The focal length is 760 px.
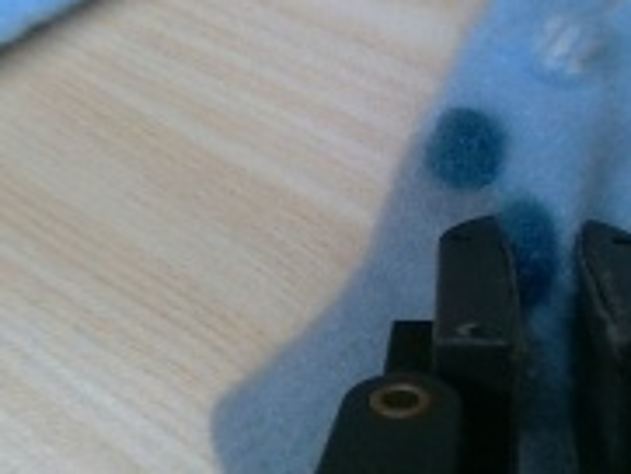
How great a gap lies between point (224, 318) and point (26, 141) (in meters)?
0.055

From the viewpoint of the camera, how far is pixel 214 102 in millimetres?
153

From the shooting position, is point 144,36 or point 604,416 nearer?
point 604,416

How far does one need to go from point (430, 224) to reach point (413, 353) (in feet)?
0.066

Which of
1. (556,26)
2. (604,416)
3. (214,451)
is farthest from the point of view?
(214,451)

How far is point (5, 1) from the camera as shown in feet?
0.520

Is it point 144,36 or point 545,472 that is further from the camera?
point 144,36

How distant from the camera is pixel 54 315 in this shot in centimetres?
14.7

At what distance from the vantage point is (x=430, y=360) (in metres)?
0.073

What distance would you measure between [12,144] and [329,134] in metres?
0.062

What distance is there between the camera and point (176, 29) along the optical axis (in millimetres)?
160

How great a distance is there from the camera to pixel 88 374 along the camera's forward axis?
14.2 cm

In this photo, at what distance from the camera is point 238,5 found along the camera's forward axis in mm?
159

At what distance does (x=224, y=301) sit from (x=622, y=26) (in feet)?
0.272

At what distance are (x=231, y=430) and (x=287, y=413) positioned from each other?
20mm

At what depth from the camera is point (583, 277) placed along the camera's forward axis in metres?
0.077

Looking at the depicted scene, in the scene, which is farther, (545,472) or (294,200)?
(294,200)

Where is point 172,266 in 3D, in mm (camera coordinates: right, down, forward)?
(-25, 5, 145)

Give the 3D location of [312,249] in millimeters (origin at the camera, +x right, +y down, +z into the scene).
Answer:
(0, 2, 140)

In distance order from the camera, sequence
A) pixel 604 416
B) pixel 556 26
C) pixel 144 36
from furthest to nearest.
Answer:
pixel 144 36
pixel 556 26
pixel 604 416

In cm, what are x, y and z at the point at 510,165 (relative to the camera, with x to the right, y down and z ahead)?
(2.2, -0.8, 8.3)

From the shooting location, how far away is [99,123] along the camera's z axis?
6.18 inches
